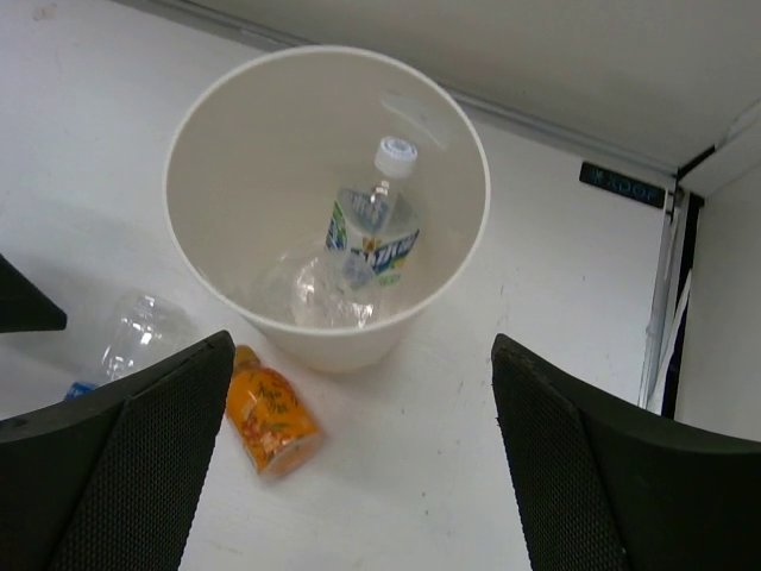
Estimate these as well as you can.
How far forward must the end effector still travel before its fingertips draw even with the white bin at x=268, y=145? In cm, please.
22.0
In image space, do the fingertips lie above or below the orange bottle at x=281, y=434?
above
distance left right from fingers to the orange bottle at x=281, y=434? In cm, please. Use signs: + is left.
7.7
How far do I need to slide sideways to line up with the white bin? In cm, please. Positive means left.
7.9
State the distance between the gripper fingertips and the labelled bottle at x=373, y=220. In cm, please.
22.6
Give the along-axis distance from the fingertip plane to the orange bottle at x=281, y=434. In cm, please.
7.1
